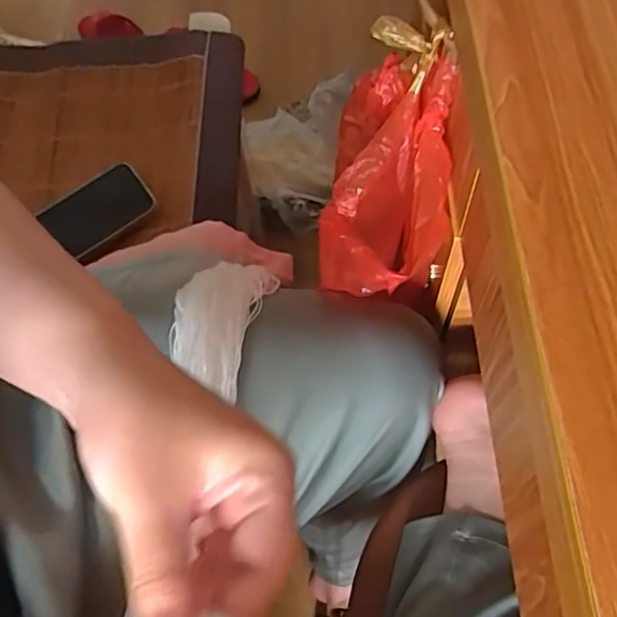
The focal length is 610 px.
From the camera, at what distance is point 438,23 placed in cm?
39.0

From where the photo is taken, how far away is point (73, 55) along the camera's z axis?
720 mm

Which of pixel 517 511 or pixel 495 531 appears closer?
pixel 517 511

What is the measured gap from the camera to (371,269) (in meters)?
0.393

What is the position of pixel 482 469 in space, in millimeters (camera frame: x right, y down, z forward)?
(120, 111, 411)

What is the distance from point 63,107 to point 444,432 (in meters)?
0.547

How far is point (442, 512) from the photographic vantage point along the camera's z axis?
41.1 cm

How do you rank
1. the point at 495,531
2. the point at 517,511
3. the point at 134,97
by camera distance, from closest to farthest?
the point at 517,511
the point at 495,531
the point at 134,97

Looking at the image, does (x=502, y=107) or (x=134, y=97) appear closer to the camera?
(x=502, y=107)

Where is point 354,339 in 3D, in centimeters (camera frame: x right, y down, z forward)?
(3.3, 2.2, 42.5)

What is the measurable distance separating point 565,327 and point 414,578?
0.264 metres

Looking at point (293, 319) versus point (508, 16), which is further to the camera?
point (293, 319)

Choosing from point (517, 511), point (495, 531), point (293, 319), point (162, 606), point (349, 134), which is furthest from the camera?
point (349, 134)

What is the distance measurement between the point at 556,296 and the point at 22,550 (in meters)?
0.297

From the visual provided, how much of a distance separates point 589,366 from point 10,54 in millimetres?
766

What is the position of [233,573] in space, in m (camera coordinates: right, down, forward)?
(-0.026, 0.092, 0.207)

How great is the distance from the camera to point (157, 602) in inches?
7.60

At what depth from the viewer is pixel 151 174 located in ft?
2.136

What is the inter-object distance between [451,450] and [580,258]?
27.0cm

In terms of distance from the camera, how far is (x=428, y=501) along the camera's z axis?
1.427 feet

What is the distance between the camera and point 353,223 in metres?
0.413

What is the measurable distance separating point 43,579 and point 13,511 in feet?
0.131

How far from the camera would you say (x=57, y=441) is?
35.5 centimetres
